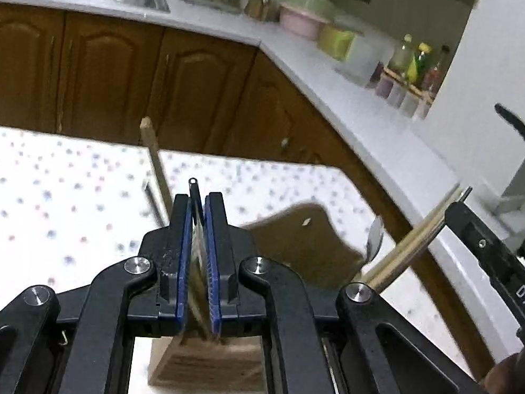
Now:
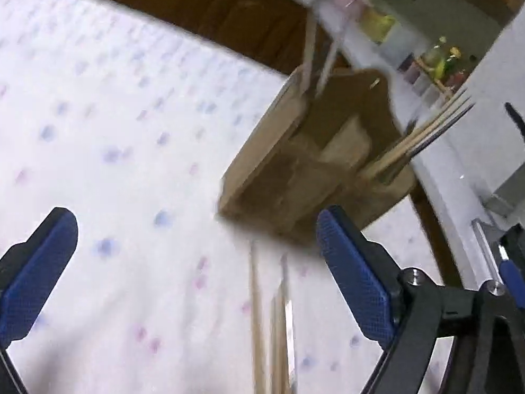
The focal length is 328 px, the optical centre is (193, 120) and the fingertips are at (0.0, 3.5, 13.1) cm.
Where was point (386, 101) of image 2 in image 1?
[329, 234]
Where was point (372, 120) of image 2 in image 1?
[313, 258]
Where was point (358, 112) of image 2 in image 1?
[291, 256]
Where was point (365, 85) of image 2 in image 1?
[296, 224]
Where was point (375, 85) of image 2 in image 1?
[308, 223]
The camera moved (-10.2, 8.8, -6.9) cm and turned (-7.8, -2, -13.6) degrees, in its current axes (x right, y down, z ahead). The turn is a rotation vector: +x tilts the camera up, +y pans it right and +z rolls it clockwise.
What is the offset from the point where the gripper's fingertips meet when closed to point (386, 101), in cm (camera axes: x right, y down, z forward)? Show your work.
Match in image 1: (329, 234)
Lens distortion: too large to triangulate
Depth by eye ≈ 27.4 cm
Right of the camera ≈ 18.5 cm
Down from the camera ≈ -1.8 cm
From the fingertips = (right, down, depth) - fingertips = (18.5, -1.8, 27.4) - (0.0, 3.5, 13.1) = (18.5, -5.3, 14.3) cm
Is that point where the fingertips would close? no
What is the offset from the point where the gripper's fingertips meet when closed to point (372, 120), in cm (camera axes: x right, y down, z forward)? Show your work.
Match in image 1: (313, 258)
Lens distortion: too large to triangulate
Depth by eye ≈ 28.7 cm
Right of the camera ≈ 17.5 cm
Down from the camera ≈ 0.0 cm
From the fingertips = (right, down, depth) - fingertips = (17.5, 0.0, 28.7) - (0.0, 3.5, 13.1) = (17.5, -3.5, 15.6) cm
Is that point where the fingertips would close? no
